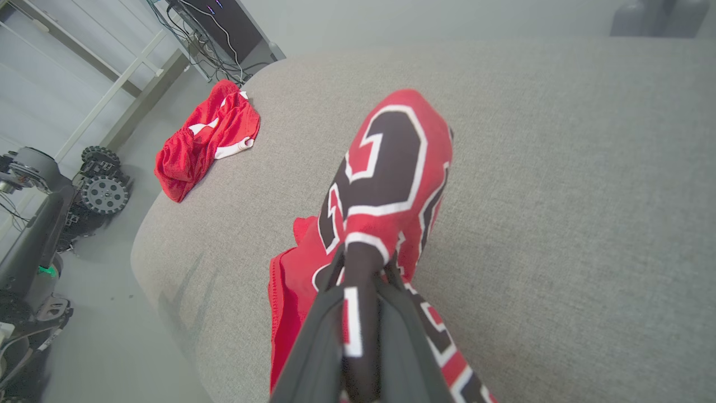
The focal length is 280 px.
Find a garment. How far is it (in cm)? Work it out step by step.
Pixel: (217, 133)
Edge pixels: (165, 192), (247, 99)
Apparent size = sqrt((247 - 165)^2 + (192 - 99)^2) = 124 px
True size: about 19.4 cm
Distance = focal length * true size / apparent size = 280 * 19.4 / 124 = 43.8 cm
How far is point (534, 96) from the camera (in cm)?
25.7
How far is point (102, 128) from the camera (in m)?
1.814
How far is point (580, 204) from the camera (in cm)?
18.9
